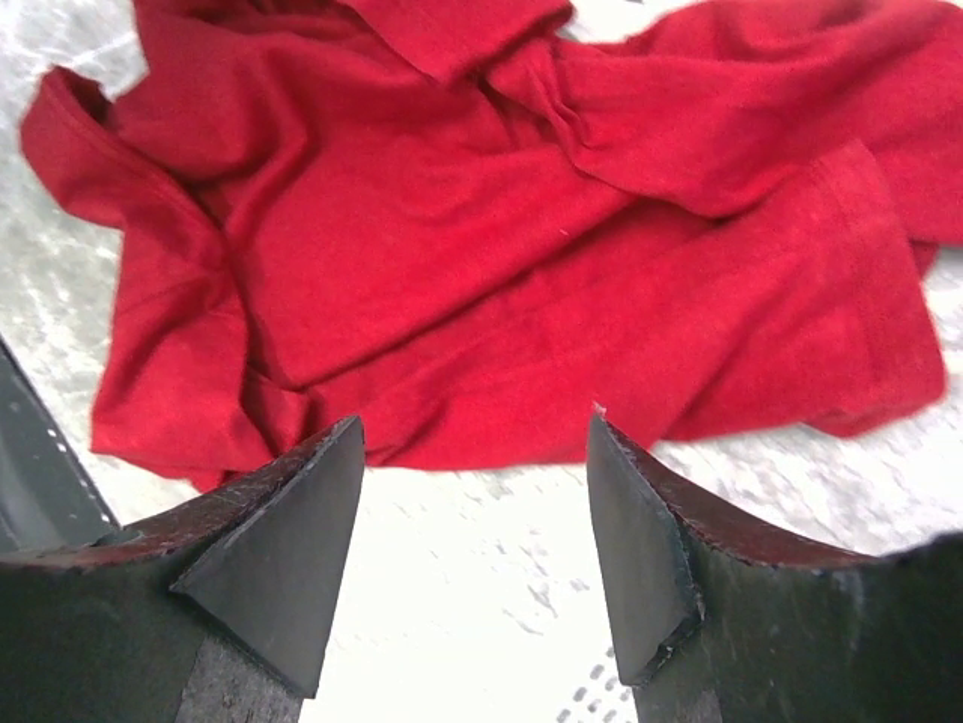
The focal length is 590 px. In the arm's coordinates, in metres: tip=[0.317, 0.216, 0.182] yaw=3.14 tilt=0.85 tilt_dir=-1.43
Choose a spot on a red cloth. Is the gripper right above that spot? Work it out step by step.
Red cloth: at (459, 226)
Spot straight below the gripper: (538, 384)
Gap right in the image ≈ -0.040 m
Gap up in the image ≈ 0.082 m
Image right, in the arm's axes = (cos(yaw), sin(yaw)) = (cos(3.14), sin(3.14)) = (-1.000, 0.002)
Image up, in the arm's axes = (-sin(yaw), cos(yaw)) = (-0.002, -1.000)
Move = gap right × image right + gap up × image up = -0.040 × (-1.000, 0.002) + 0.082 × (-0.002, -1.000) = (0.040, -0.082) m
Target = tip + move = (0.317, 0.216) + (0.040, -0.082) = (0.357, 0.134) m
Distance to move = √(0.040² + (-0.082)²) = 0.091 m
Lined up (within 0.02 m)? 0.091 ≥ 0.02, so no
